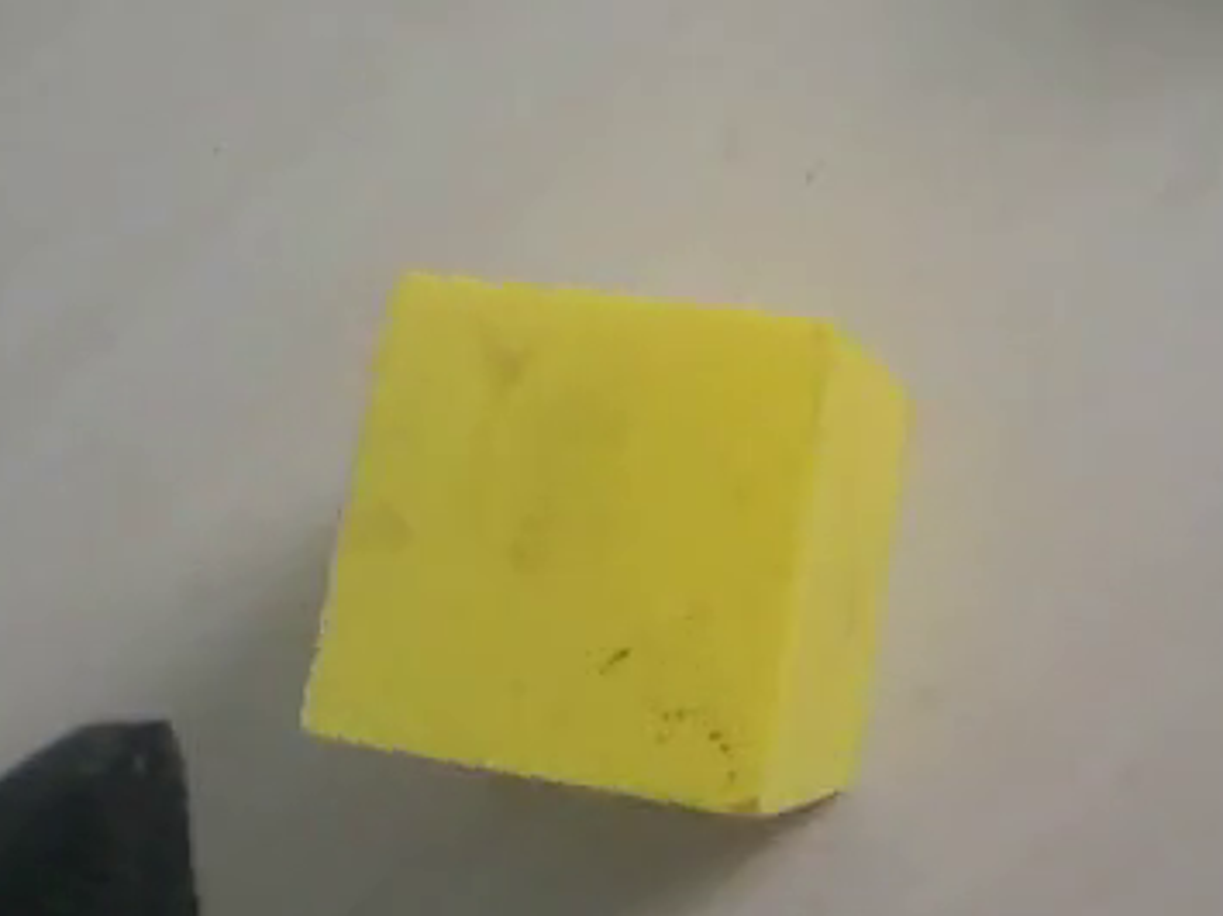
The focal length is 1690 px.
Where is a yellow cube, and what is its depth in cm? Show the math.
Position in the image: (614, 549)
Edges: (571, 784), (660, 303)
Span in the image = √((660 − 571)² + (784 − 303)²) = 489 px
Physical span ≈ 5.9 cm
Depth = focal length × physical span ÷ span in the image = 1690 × 5.9 ÷ 489 = 20.4 cm
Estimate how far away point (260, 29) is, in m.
0.30
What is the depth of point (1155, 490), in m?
0.25
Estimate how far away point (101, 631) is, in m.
0.28
